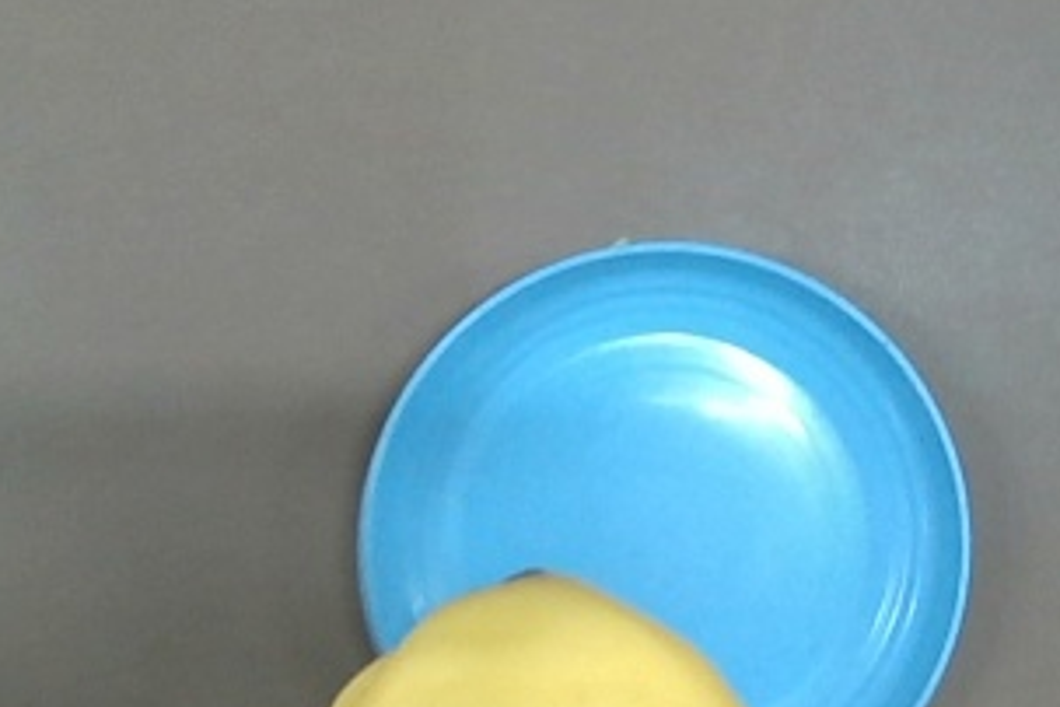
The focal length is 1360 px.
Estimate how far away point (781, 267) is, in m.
0.43
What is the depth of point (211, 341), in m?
0.46
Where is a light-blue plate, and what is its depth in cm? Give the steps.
Location: (680, 425)
Edge pixels: (401, 395), (968, 586)
Size in pixels = √((968 − 401)² + (586 − 395)²) = 598 px
Physical size ≈ 19.4 cm
Depth = focal length × physical size ÷ size in pixels = 1360 × 19.4 ÷ 598 = 44.1 cm
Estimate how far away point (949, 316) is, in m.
0.46
